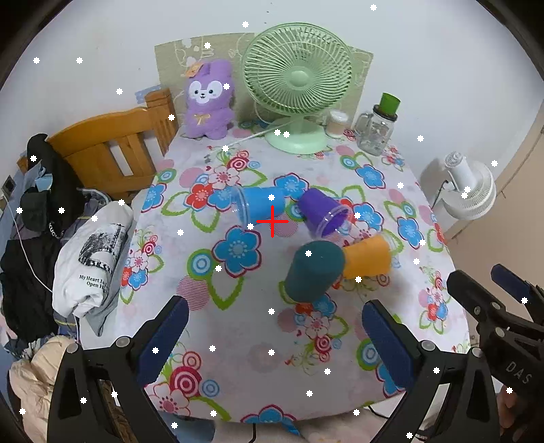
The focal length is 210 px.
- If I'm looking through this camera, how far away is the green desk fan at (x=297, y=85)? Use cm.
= 30.8
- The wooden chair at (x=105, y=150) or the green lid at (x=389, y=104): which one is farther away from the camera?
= wooden chair
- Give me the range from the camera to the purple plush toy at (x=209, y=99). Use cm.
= 42.3
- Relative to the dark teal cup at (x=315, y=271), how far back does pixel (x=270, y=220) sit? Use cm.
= 15.9
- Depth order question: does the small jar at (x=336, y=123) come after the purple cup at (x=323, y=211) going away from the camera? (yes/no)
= Yes.
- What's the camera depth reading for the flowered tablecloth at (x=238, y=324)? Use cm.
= 29.2
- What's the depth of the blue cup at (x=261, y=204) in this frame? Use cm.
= 33.6
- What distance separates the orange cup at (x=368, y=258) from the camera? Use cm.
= 29.9
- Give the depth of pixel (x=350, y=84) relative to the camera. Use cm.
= 31.4
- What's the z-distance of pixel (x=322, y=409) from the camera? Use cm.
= 22.7
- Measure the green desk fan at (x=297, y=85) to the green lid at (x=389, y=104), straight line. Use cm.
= 27.9
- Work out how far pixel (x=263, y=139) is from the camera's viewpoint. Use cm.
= 52.4
